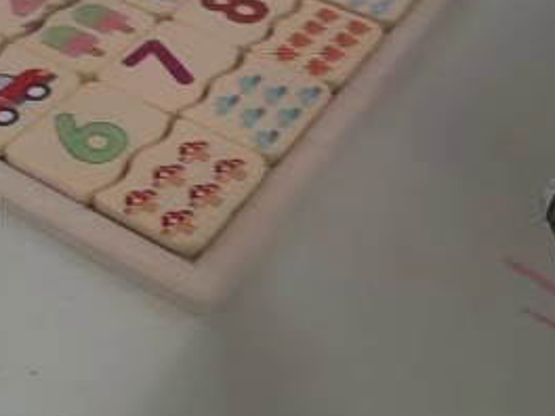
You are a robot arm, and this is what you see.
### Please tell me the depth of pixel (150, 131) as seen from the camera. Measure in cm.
20.4 centimetres

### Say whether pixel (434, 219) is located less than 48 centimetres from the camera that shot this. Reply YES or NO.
YES

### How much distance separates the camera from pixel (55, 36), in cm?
22.6 centimetres

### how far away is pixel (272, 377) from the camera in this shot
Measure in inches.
6.5 inches

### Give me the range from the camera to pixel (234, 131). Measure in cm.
20.8 centimetres

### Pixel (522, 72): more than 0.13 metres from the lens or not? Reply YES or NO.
YES

